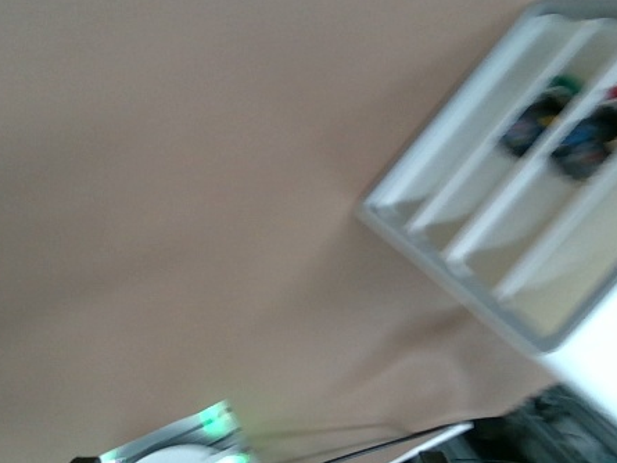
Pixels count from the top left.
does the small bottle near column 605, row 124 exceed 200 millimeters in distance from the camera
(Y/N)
Y
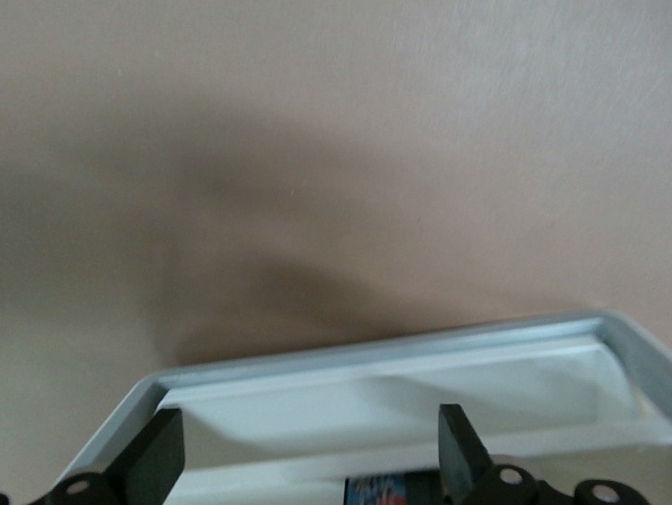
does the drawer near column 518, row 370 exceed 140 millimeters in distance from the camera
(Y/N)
Y
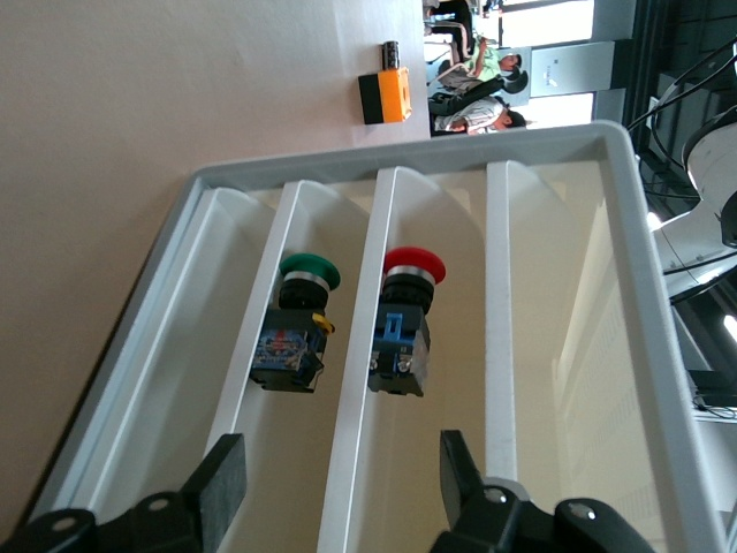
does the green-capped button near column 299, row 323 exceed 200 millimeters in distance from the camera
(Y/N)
Y
